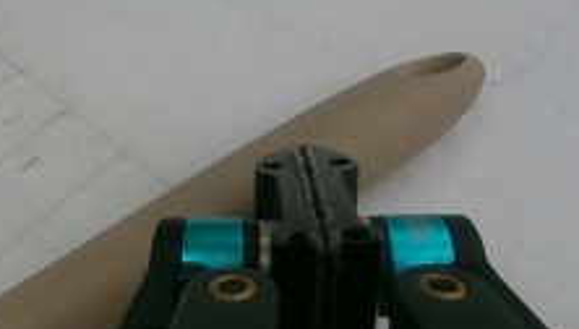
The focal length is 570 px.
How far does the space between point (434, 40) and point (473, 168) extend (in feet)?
0.141

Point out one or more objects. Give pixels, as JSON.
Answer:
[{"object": "wooden spatula", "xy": [183, 204]}]

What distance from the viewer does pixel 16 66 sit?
0.464 feet

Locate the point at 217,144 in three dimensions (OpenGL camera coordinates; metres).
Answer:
(-0.017, 0.005, -0.133)

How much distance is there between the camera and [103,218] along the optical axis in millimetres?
119

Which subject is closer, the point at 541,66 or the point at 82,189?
the point at 82,189

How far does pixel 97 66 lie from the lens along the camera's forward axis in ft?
0.473

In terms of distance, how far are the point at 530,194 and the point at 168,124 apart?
0.085 metres

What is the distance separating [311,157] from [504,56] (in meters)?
0.094

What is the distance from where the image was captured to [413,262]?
0.075 metres

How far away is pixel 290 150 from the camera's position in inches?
3.63

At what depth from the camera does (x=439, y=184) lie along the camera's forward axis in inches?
5.23

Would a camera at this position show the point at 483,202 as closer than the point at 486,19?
Yes

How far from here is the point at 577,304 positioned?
11.9cm

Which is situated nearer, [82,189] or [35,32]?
[82,189]

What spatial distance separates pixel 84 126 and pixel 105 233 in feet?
0.151

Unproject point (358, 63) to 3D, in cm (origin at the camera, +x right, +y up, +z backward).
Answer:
(1.8, 2.7, -15.3)

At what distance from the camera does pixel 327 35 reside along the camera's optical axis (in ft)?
0.520
